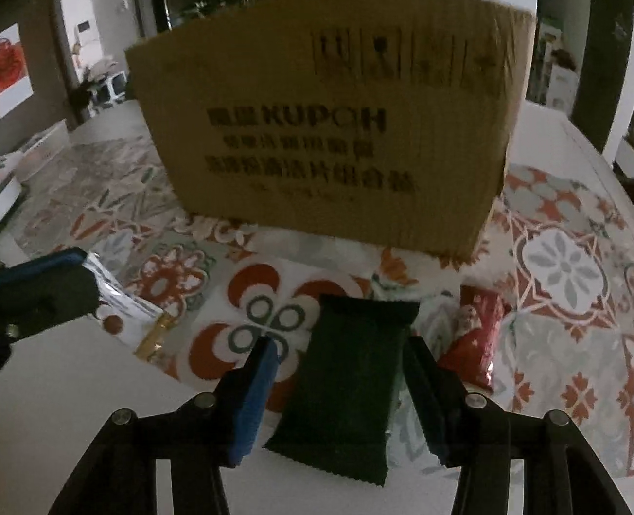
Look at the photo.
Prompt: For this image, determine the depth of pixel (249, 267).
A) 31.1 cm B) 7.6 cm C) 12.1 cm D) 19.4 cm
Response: D

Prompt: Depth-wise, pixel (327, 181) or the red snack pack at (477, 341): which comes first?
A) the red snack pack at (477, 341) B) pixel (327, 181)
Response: A

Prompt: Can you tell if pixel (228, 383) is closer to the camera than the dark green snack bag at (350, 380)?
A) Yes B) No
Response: A

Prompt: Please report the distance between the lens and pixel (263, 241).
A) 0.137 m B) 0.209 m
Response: B

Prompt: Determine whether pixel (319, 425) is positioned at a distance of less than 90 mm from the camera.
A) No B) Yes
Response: A

